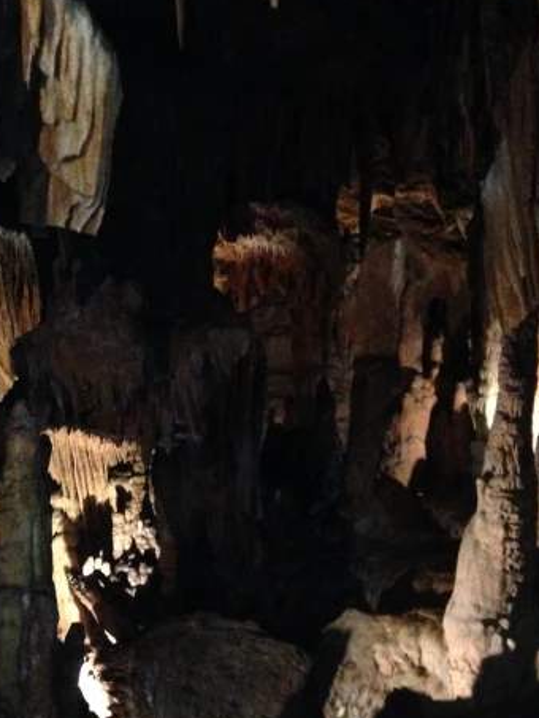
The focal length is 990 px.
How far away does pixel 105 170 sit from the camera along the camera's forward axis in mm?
5586

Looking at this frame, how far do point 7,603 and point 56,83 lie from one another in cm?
261

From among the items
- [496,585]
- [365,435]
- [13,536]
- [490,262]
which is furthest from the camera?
[365,435]

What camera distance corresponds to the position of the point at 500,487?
6445mm

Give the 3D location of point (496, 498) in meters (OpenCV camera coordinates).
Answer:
(1.47, 0.91, 6.45)

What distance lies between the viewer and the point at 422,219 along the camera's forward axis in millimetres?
10659

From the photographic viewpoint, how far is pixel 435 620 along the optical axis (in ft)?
22.9

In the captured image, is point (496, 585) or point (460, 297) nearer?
point (496, 585)

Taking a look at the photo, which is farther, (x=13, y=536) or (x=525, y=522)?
(x=525, y=522)

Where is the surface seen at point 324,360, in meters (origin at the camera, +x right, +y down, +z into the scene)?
(0.64, 0.02, 11.79)

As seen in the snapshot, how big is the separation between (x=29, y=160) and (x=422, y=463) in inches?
254

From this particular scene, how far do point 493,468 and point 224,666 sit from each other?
10.8 ft

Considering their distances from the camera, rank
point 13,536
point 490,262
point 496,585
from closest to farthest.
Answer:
1. point 13,536
2. point 496,585
3. point 490,262

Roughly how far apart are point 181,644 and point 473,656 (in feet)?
9.77

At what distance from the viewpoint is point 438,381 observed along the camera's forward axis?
11039 millimetres

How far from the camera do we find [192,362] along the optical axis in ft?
30.8

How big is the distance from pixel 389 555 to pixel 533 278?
2.96m

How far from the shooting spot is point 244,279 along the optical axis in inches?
473

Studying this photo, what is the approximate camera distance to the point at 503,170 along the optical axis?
846 cm

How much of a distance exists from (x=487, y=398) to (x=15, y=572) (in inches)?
201

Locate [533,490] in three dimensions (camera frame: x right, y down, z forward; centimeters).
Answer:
(171, 86, 649)

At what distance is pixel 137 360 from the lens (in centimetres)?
914

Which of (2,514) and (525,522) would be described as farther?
(525,522)
